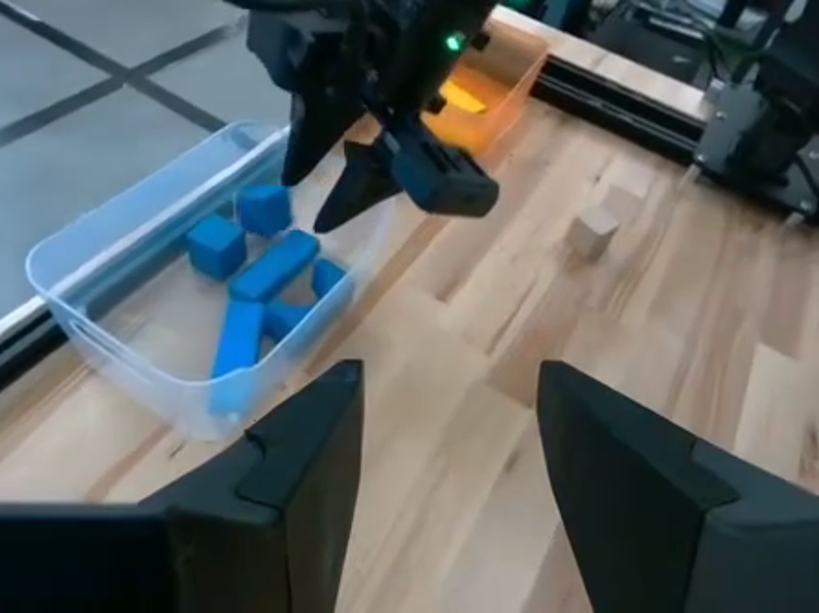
Looking down the gripper's axis, the fingertips are behind the blue cube located at (216, 245) by 300 millimeters.
The off-center distance of the blue cube located at (216, 245) from the gripper centerline is 143 millimeters to the left.
The z-distance from the camera to the plain light-wood block located at (593, 229) is 497 millimeters.
To center on the plain light-wood block located at (593, 229), the arm must translate right.
